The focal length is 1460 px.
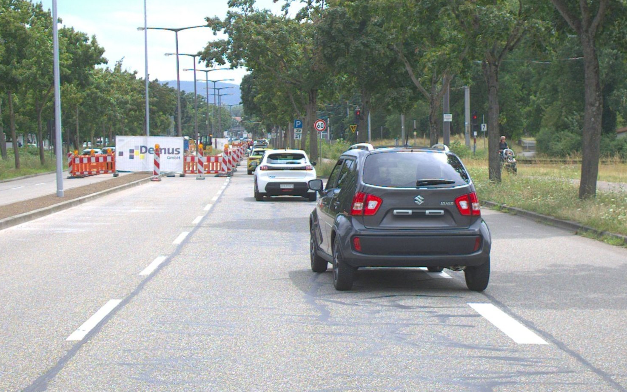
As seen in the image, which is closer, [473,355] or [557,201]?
[473,355]

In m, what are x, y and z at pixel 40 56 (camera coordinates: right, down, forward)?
(-14.52, -7.34, 77.35)

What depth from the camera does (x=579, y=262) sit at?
2000 centimetres

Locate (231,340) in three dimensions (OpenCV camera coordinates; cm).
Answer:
(-65, 114, 1160)

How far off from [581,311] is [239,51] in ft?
214

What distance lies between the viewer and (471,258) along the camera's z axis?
47.8ft

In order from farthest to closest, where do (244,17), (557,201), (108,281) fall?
(244,17) → (557,201) → (108,281)

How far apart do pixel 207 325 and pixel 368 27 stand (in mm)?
52879

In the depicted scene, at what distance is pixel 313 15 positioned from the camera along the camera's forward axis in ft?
257

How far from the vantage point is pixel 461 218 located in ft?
48.2

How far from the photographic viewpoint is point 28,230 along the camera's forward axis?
86.5 ft

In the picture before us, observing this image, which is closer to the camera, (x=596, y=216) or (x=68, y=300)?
(x=68, y=300)

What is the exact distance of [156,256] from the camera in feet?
66.7

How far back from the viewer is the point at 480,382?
9436mm

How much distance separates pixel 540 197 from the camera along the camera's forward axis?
3626 centimetres

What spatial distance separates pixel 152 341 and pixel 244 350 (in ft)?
2.95

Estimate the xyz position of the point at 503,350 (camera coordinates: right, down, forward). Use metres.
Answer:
(1.43, 1.16, 11.05)

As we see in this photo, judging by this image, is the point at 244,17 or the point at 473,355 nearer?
the point at 473,355

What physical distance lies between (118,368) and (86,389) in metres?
0.92

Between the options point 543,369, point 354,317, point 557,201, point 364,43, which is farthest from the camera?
point 364,43

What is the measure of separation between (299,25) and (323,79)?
3.62m

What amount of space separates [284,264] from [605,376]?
30.5 feet

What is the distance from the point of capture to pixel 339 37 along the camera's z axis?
6553 cm
